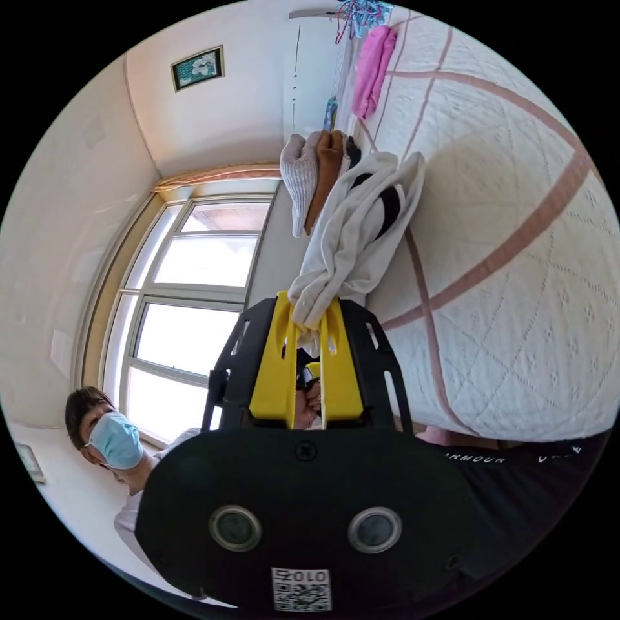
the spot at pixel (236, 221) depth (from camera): 1.85 m
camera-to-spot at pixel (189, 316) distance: 1.45 m
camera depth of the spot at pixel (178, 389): 1.25 m
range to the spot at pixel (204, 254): 1.63 m
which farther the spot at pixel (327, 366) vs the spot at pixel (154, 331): The spot at pixel (154, 331)
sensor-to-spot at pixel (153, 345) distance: 1.33 m
